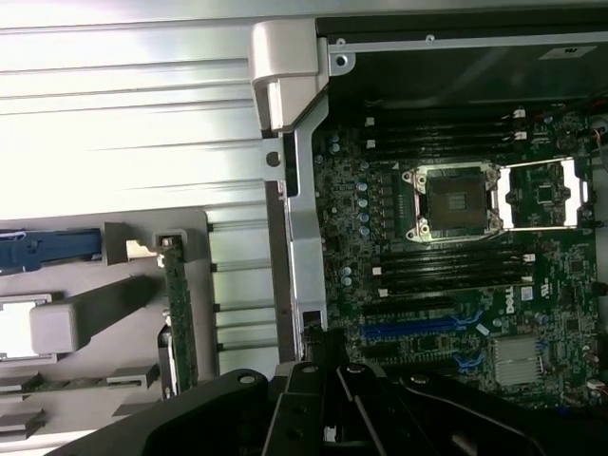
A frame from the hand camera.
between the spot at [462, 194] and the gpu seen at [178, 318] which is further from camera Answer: The spot at [462, 194] is the more distant one.
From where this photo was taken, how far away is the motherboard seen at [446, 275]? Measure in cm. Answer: It's about 36.0 centimeters away.
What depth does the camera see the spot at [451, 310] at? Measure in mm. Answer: About 363 millimeters from the camera.
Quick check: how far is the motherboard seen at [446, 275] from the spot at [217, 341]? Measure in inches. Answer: The distance is about 9.2 inches.
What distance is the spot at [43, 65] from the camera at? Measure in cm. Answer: 35.6 centimeters or so.
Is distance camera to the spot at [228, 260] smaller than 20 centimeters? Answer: No
